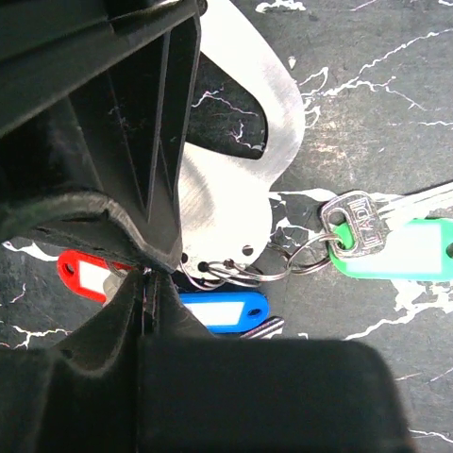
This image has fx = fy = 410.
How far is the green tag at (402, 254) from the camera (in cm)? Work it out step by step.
True span ≈ 2.0 cm
Edges: (402, 226), (402, 278)
Span in pixels = 278 - 226 = 52 px
Depth = focal length * true span / span in pixels = 410 * 2.0 / 52 = 15.8 cm
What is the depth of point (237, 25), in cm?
14.1
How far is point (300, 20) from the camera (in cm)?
13.9
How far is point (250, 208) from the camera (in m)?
0.153
